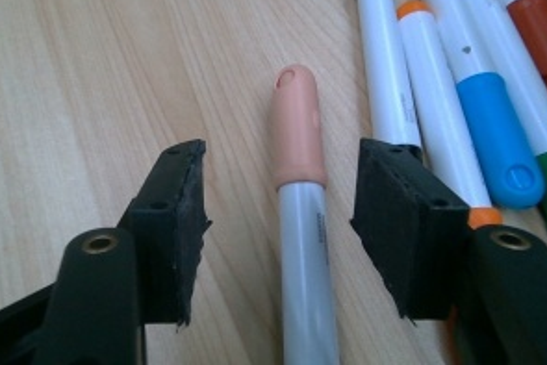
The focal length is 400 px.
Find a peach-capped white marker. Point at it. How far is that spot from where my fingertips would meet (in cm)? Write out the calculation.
Where the fingertips would meet: at (279, 166), depth ~ 11.2 cm
Peach-capped white marker: at (299, 199), depth ~ 12.4 cm
Ahead = object depth - fingertip depth = 12.4 - 11.2 = 1.2 cm
Right of the fingertips ~ 0.7 cm
Down from the fingertips ~ 1.1 cm
Distance = sqrt(ahead**2 + right**2 + down**2) = sqrt(1.2**2 + 0.7**2 + 1.1**2) = 1.8 cm
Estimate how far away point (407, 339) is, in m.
0.119
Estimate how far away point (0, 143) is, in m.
0.147
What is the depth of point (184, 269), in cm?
7.5
